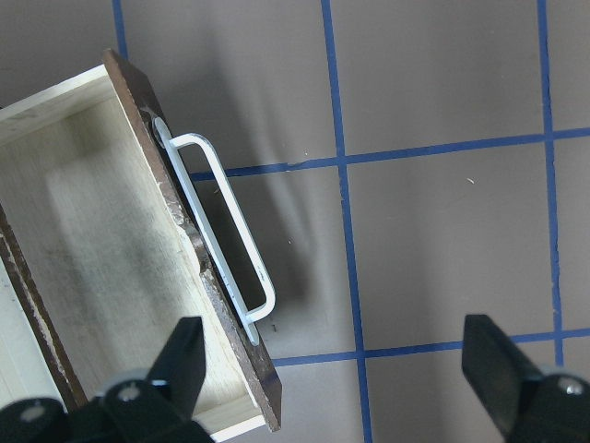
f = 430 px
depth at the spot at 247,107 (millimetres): 498
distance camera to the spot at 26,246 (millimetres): 399
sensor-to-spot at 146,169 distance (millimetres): 392
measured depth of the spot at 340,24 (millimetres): 485
